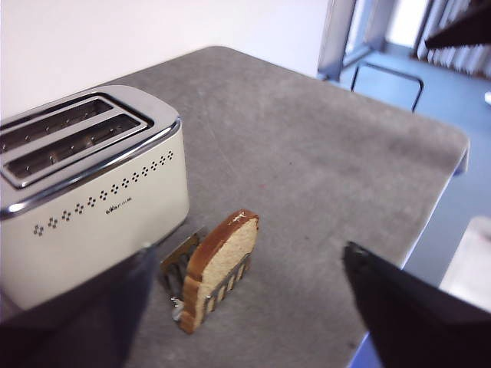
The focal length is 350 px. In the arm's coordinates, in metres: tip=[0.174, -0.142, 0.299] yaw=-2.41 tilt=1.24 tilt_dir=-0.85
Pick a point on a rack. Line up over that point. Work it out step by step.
Rack: pixel (179, 264)
Going straight down, the gripper lands: below the image
Offset right in the image ≈ -0.092 m
Offset up in the image ≈ 0.213 m
Image right, in the arm's axes = (cos(yaw), sin(yaw)) = (cos(-2.41), sin(-2.41)) = (-0.744, -0.668)
Image up, in the arm's axes = (-sin(yaw), cos(yaw)) = (0.668, -0.744)
Move = offset right * image right + offset up * image up = -0.092 * (-0.744, -0.668) + 0.213 * (0.668, -0.744) = (0.211, -0.097) m
Target = tip + move = (0.174, -0.142) + (0.211, -0.097) = (0.385, -0.239) m
Length of the move = sqrt(0.211^2 + (-0.097)^2) = 0.232 m
Lined up already (within 0.02 m)? 0.232 >= 0.02, so no
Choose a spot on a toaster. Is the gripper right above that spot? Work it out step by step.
Toaster: pixel (93, 207)
Going straight down, the gripper lands: below the image
Offset right in the image ≈ -0.159 m
Offset up in the image ≈ 0.178 m
Image right, in the arm's axes = (cos(yaw), sin(yaw)) = (cos(-2.41), sin(-2.41)) = (-0.744, -0.668)
Image up, in the arm's axes = (-sin(yaw), cos(yaw)) = (0.668, -0.744)
Move = offset right * image right + offset up * image up = -0.159 * (-0.744, -0.668) + 0.178 * (0.668, -0.744) = (0.237, -0.026) m
Target = tip + move = (0.174, -0.142) + (0.237, -0.026) = (0.411, -0.168) m
Length of the move = sqrt(0.237^2 + (-0.026)^2) = 0.238 m
Lined up (within 0.02 m)? 0.238 >= 0.02, so no
